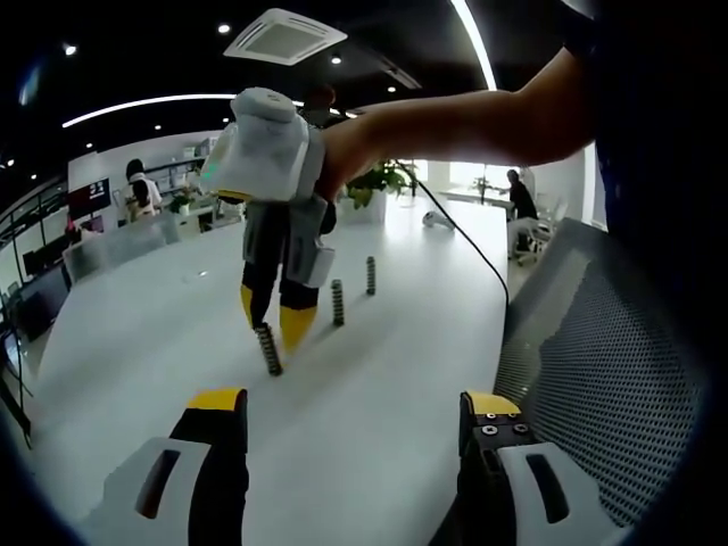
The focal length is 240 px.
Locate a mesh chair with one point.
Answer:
(592, 341)

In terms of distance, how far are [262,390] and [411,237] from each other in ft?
1.958

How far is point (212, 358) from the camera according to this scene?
23.0 cm

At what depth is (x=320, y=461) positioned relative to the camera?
13.5 centimetres

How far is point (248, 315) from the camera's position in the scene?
0.686ft

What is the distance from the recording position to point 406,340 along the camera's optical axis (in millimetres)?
264

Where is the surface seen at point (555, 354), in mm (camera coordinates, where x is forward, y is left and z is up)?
(165, -182, -69)

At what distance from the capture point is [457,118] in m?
0.167

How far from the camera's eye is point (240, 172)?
0.384 feet

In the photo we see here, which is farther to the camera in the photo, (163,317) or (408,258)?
(408,258)

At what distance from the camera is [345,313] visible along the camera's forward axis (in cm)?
32.5

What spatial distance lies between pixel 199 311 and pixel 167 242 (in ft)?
2.793

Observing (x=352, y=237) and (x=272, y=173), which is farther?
(x=352, y=237)

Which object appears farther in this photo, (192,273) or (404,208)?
(404,208)

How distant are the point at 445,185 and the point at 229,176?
191.77 inches

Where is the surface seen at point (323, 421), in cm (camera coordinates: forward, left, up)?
(16.9, 3.1, -11.3)

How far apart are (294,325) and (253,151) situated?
0.134m

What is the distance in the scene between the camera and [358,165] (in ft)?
0.603
